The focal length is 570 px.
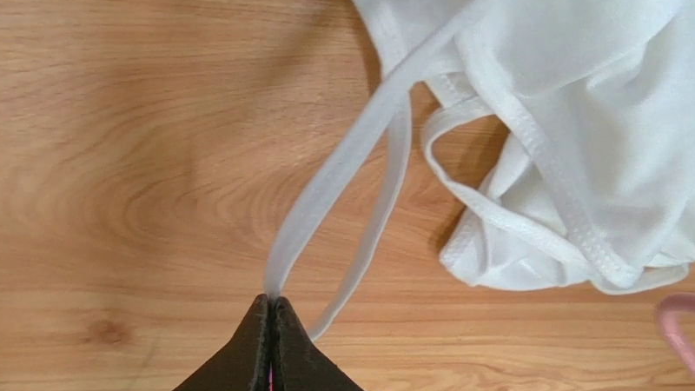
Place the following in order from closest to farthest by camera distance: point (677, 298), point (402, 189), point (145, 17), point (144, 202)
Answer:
point (145, 17) < point (144, 202) < point (402, 189) < point (677, 298)

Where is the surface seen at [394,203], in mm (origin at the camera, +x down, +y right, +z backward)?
(3, 17, -213)

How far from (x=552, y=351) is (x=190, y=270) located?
0.180 m

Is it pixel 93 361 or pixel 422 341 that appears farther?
pixel 422 341

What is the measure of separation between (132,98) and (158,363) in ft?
0.336

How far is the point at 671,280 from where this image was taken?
24.8 cm

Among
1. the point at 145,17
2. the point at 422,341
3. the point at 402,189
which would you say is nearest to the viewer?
the point at 145,17

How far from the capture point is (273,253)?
196 mm

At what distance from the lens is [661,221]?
177 mm

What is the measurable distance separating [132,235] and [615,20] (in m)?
0.153

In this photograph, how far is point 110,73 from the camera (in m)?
0.161

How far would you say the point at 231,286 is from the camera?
203 mm

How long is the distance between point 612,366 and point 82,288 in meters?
0.257

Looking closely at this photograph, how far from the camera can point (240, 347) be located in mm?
103

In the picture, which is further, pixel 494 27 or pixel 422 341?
pixel 422 341

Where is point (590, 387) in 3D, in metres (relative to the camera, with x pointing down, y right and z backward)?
(0.099, 0.123, -0.299)

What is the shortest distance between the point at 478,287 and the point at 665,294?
4.16 inches

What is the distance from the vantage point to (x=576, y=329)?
276 millimetres

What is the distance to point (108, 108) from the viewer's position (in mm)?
164

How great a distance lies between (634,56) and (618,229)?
5.3 cm

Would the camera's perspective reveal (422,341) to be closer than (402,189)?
No

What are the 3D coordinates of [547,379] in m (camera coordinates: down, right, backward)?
(0.091, 0.097, -0.285)

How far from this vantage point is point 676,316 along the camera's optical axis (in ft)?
0.973
